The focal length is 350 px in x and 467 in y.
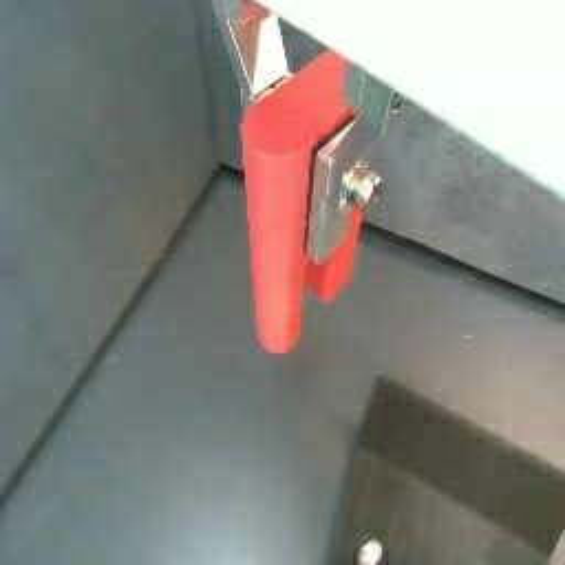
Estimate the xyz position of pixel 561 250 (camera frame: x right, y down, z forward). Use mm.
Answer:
(225, -20, 270)

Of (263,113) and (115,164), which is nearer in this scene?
(263,113)

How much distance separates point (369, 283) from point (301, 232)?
178 mm

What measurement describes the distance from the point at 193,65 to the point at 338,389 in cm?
28.2

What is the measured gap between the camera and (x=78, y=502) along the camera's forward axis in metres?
0.238

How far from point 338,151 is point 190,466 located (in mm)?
200

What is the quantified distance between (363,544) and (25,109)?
33.2cm

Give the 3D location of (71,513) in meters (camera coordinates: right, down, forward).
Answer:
(-0.140, 0.118, 0.235)

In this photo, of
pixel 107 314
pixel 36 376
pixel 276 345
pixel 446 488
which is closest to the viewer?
pixel 276 345

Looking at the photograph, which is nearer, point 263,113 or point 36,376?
point 263,113

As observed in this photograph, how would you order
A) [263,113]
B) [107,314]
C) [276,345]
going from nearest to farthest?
[263,113] → [276,345] → [107,314]

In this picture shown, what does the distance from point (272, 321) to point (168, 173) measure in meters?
0.206

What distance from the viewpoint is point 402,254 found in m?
0.316

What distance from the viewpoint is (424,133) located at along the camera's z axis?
297mm

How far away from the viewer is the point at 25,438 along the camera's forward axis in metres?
0.244

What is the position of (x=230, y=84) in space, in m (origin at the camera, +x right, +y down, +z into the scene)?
(-0.047, -0.155, 0.357)

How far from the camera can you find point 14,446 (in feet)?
0.786

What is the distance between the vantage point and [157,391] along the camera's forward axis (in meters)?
0.270

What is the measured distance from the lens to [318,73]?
0.444 ft

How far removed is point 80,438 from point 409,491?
0.776 feet

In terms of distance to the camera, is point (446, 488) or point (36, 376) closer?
point (446, 488)

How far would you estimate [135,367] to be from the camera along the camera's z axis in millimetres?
280

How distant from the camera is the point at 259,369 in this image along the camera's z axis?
0.899ft
